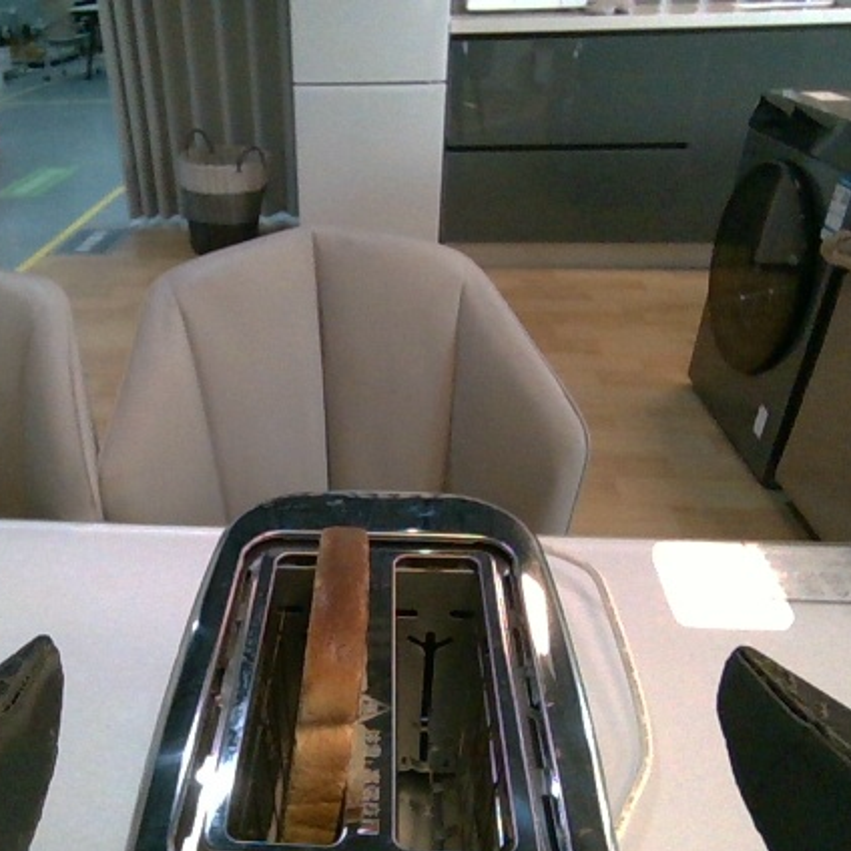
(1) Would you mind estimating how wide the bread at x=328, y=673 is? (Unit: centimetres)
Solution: 2.0 centimetres.
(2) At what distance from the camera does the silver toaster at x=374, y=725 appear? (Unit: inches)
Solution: 10.9 inches.
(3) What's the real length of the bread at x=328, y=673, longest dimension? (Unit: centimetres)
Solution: 11.4 centimetres.
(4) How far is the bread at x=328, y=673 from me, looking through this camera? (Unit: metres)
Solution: 0.255 metres.
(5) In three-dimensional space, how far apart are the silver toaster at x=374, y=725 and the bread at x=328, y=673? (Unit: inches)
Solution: 1.4 inches.
